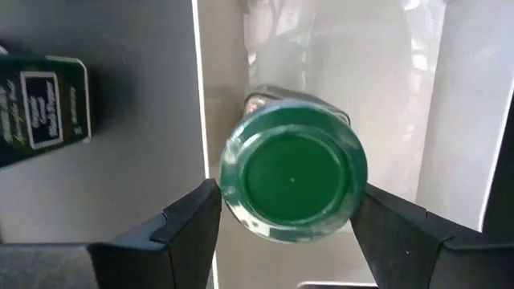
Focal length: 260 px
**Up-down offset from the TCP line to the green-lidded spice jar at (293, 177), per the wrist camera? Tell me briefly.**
1.8 centimeters up relative to the gripper axis.

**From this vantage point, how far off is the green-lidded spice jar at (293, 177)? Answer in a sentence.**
The camera is 8.4 centimeters from the green-lidded spice jar at (293, 177).

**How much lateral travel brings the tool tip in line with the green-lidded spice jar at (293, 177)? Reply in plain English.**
For the green-lidded spice jar at (293, 177): 0.1 centimeters to the right.

